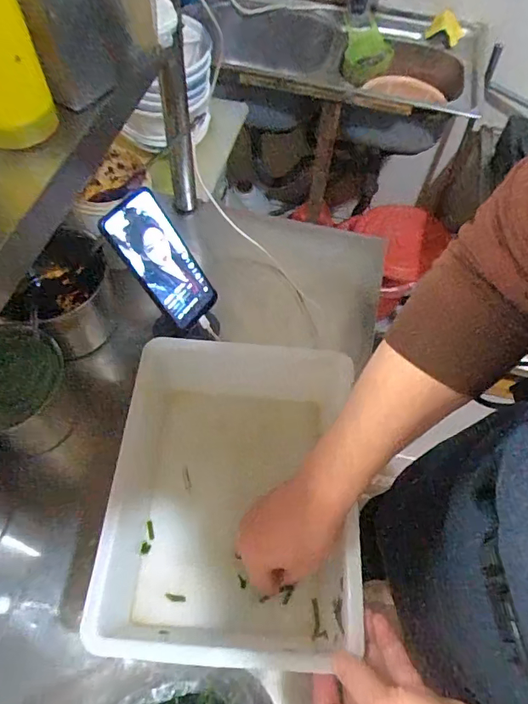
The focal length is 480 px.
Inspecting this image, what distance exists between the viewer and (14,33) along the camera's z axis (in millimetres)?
344

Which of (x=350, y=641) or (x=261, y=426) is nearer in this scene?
(x=350, y=641)

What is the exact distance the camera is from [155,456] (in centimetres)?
56.5

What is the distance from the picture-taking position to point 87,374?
653 mm

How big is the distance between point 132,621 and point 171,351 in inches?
11.04

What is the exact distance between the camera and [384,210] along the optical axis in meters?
1.573

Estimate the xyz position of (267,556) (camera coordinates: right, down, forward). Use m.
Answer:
(0.003, 0.176, 0.410)

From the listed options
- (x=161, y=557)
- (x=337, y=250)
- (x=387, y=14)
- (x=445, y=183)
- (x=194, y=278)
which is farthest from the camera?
(x=445, y=183)

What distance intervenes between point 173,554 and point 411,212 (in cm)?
137.5

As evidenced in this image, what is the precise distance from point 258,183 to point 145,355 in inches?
40.67

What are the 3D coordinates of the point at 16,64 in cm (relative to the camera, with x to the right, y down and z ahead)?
(-18.6, -21.6, 35.8)

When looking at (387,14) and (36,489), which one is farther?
(387,14)

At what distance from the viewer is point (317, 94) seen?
104.5cm

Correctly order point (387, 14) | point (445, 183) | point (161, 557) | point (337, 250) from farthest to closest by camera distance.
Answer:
point (445, 183)
point (387, 14)
point (337, 250)
point (161, 557)

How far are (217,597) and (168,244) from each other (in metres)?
0.398

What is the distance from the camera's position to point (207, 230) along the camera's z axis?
2.620ft

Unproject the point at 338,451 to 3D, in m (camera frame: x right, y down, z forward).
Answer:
(0.063, 0.084, 0.400)

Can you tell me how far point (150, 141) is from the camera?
95.8 cm

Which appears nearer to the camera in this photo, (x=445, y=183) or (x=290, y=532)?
(x=290, y=532)

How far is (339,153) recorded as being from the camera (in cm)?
133.4

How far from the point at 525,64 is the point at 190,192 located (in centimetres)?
106.3

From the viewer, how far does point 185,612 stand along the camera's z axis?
48.3cm

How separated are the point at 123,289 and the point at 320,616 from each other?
0.445 metres
